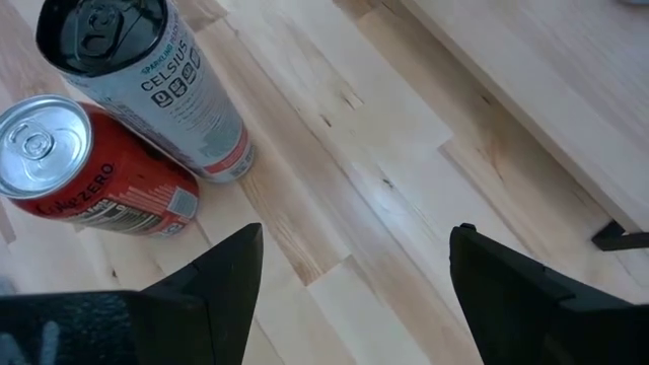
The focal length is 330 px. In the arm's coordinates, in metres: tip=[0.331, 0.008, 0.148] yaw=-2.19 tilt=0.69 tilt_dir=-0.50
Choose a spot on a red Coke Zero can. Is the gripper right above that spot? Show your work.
Red Coke Zero can: pixel (91, 166)
Where the gripper would land: (363, 272)
Error right in the image ≈ -0.133 m
Error up in the image ≈ 0.042 m
Image right, in the arm's axes = (cos(yaw), sin(yaw)) = (cos(-2.19), sin(-2.19)) = (-0.580, -0.814)
Image up, in the arm's axes = (-sin(yaw), cos(yaw)) = (0.814, -0.580)
Move = error right · image right + error up · image up = -0.133 · (-0.580, -0.814) + 0.042 · (0.814, -0.580) = (0.111, 0.084) m
Goal = tip + move = (0.331, 0.008) + (0.111, 0.084) = (0.442, 0.092) m
Distance to move = √(0.111² + 0.084²) = 0.139 m
Lined up (within 0.02 m)? 0.139 ≥ 0.02, so no
